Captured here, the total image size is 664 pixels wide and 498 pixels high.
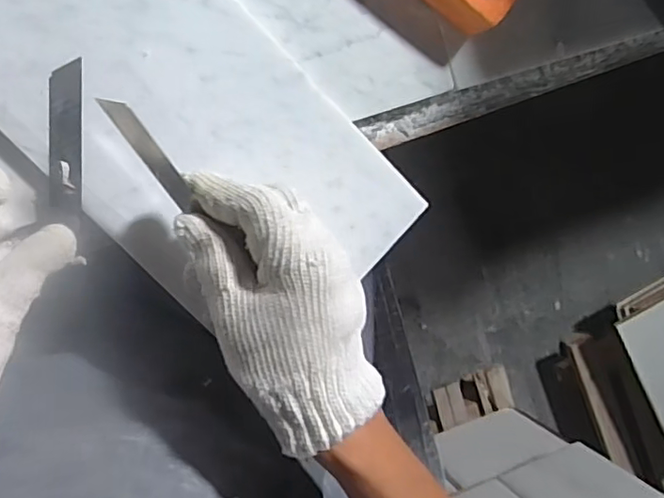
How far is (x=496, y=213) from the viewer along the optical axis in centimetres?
132.8

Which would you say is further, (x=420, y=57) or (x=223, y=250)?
(x=420, y=57)

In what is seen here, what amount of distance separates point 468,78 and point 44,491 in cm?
35.0

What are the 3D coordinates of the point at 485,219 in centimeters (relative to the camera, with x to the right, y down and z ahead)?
(33.3, -7.5, 132.6)

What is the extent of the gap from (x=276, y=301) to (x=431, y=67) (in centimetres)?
20.9

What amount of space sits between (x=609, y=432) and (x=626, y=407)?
0.217 ft

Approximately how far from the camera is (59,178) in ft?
0.923

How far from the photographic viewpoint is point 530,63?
399 mm

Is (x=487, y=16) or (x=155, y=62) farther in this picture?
(x=487, y=16)

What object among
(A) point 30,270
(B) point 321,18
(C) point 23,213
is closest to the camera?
(A) point 30,270

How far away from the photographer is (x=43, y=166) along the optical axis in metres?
0.278

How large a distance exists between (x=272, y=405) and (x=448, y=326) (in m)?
1.142

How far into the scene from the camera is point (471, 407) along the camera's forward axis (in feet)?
4.144

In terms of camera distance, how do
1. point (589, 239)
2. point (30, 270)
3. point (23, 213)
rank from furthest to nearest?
point (589, 239) → point (23, 213) → point (30, 270)

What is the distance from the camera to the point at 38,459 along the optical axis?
26.3 centimetres

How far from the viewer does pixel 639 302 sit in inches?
51.40

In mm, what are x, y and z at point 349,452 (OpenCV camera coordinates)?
(5, 94, 277)

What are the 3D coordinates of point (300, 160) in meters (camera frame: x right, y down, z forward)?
(-0.020, -0.054, 0.328)

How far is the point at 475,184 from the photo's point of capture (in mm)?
1277

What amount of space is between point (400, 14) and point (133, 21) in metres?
0.175

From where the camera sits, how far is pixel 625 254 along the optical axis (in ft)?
4.978

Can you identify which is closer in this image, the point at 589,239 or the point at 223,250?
the point at 223,250
